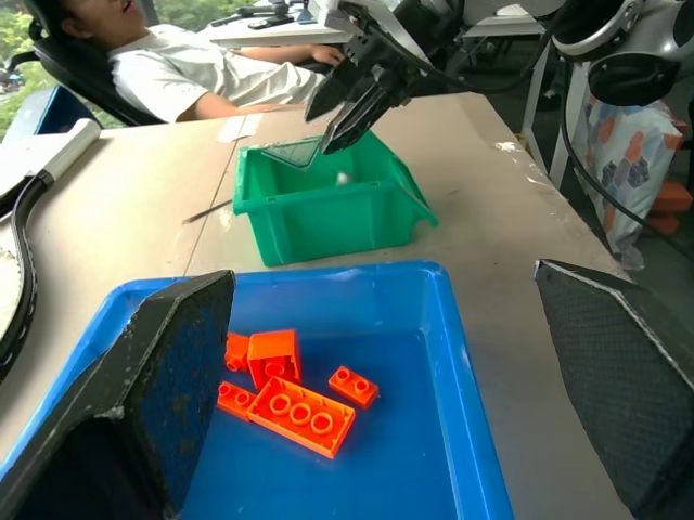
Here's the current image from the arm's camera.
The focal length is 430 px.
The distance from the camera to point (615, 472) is 7 centimetres.
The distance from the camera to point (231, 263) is 40 centimetres.
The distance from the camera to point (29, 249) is 43 centimetres.
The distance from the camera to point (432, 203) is 44 centimetres.
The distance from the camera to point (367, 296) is 28 centimetres.
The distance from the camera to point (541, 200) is 42 centimetres.
